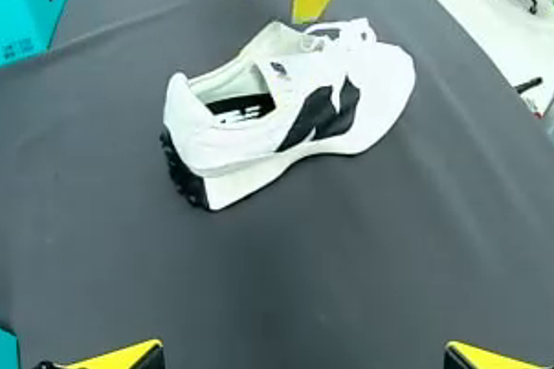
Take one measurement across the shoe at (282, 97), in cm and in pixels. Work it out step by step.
Actual span ≈ 12.3 cm
Edges: (258, 36), (307, 157)
Apparent span = √((307 - 258)² + (157 - 36)²) = 131 px
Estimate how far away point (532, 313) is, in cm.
32.6
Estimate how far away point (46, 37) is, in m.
0.438
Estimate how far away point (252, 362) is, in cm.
28.0
